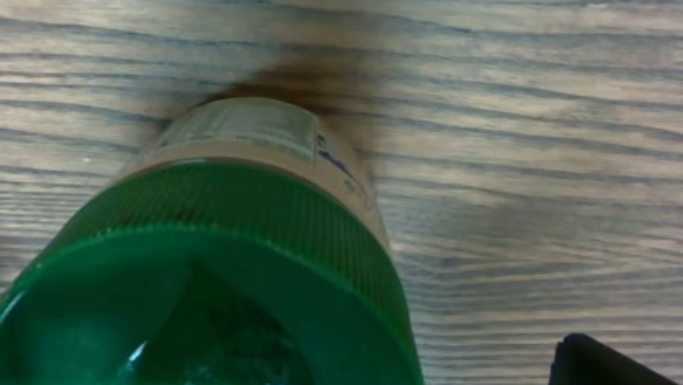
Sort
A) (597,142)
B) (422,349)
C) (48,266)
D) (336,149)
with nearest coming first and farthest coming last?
(48,266)
(336,149)
(597,142)
(422,349)

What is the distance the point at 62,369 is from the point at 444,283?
0.118 meters

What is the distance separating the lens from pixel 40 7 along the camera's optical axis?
13.1 centimetres

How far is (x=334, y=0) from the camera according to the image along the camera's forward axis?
0.444 ft

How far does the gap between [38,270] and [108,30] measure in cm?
9.1

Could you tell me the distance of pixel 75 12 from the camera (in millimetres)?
133

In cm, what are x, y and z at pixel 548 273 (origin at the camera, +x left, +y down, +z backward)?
(-6.1, 2.4, -16.6)

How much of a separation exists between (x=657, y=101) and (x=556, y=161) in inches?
1.18

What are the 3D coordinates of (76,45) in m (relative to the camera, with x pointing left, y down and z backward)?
(0.070, -0.039, -0.135)

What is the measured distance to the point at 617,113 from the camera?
0.149 meters

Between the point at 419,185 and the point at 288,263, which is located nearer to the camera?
the point at 288,263

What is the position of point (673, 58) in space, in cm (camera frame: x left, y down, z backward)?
(-8.7, -3.5, -14.5)

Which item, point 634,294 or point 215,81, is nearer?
point 215,81

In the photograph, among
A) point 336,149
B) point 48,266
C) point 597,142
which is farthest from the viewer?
point 597,142

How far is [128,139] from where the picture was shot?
14.5 centimetres

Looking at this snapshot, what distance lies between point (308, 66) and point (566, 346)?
0.289ft

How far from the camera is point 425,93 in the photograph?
0.476 ft

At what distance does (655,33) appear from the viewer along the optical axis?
0.143m

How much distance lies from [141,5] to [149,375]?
0.328 ft

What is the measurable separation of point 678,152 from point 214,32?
0.429 ft

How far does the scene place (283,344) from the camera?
71mm

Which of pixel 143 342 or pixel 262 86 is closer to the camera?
pixel 143 342

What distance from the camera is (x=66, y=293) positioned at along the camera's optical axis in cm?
6.6
